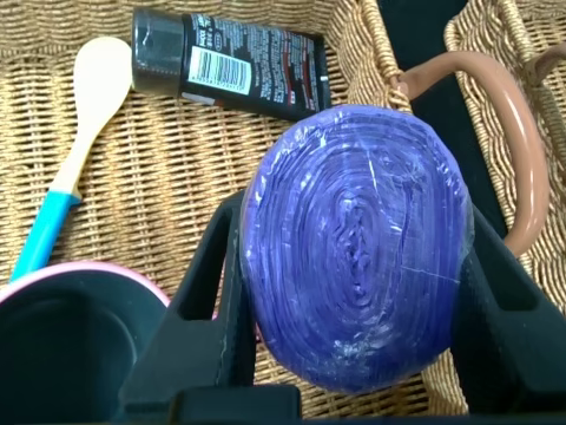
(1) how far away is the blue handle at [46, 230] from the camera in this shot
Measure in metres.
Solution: Close to 0.211 m.
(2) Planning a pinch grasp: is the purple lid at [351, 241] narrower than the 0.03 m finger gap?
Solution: No.
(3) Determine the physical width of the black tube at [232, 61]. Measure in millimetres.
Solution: roughly 53 mm
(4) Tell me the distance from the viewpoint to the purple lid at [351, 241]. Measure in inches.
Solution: Roughly 3.3 in.
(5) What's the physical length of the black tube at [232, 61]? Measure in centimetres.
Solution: Looks like 12.8 cm.
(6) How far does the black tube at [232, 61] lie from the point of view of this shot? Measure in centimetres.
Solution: 23.1 cm.
